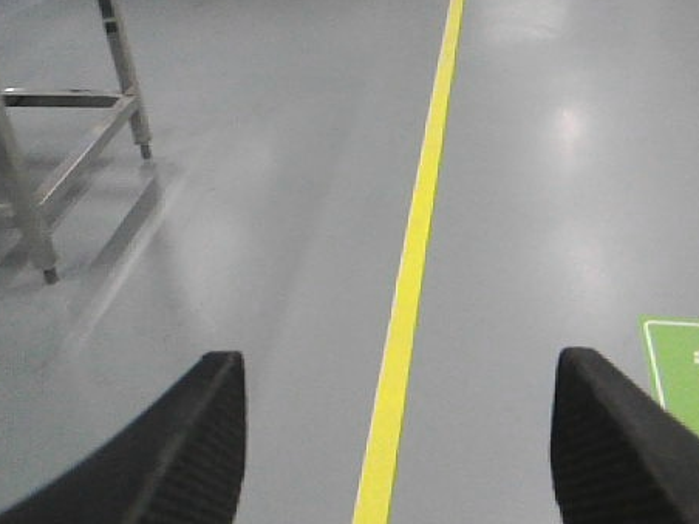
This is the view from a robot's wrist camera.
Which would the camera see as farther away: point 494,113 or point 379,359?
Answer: point 494,113
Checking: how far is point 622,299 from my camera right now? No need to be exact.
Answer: about 5 feet
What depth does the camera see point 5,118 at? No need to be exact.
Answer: about 5 feet
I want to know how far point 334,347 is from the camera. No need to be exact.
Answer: about 5 feet
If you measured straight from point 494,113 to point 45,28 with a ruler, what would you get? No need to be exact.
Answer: about 6 feet
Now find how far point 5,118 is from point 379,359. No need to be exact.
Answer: about 3 feet
